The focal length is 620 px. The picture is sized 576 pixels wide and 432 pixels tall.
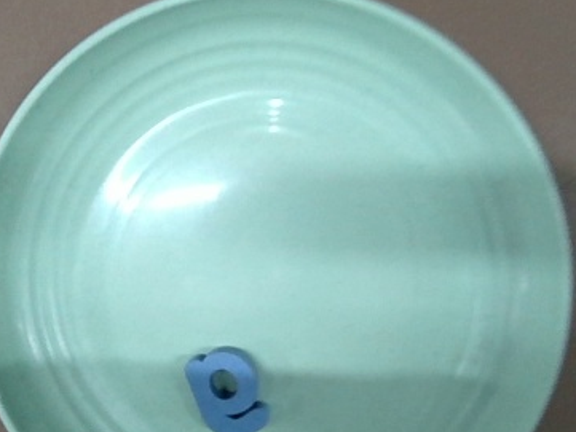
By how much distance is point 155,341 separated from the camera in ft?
0.735

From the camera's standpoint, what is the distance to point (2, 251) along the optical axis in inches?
8.27

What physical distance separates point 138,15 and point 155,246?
79 millimetres

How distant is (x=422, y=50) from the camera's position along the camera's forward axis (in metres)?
0.197

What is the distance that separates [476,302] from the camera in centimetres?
21.5

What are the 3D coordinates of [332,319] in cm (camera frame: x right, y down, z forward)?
(1.6, 3.7, 22.2)

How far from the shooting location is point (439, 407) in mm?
217

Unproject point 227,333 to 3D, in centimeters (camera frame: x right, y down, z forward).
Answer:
(-2.2, 4.3, 22.3)

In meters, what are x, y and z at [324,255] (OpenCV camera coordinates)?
(0.013, 0.014, 0.221)

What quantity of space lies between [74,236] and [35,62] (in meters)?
0.066

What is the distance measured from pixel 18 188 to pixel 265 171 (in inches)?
3.38

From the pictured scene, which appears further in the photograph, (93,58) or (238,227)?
(238,227)

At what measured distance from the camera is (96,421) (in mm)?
222

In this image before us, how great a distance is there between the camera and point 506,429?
0.666 ft

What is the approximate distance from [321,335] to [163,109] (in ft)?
0.322

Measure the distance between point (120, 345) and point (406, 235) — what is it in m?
0.111

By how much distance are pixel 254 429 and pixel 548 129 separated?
14.8 centimetres

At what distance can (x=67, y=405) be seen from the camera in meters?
0.220

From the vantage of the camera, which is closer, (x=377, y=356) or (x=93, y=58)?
(x=93, y=58)

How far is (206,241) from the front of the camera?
222 mm
